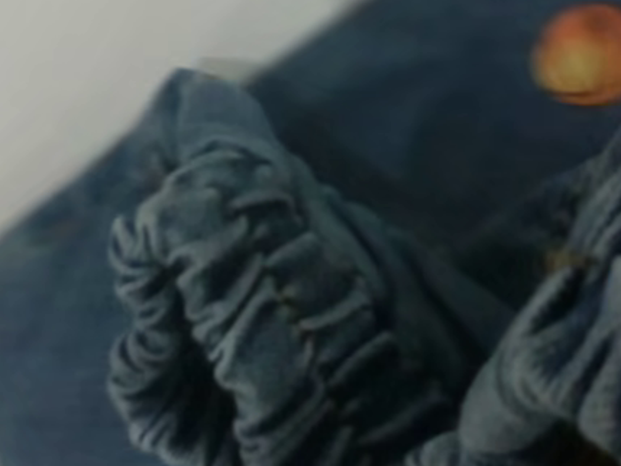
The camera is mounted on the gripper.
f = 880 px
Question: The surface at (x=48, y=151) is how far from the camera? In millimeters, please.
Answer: Approximately 382 mm.

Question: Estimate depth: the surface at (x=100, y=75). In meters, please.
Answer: Approximately 0.378 m.

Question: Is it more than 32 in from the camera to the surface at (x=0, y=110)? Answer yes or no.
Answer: no

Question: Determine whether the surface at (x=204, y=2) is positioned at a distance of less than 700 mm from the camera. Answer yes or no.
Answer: yes

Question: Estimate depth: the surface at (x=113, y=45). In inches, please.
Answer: 14.8 in or so.

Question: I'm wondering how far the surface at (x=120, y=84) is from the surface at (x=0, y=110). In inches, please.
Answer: 2.1 in or so.

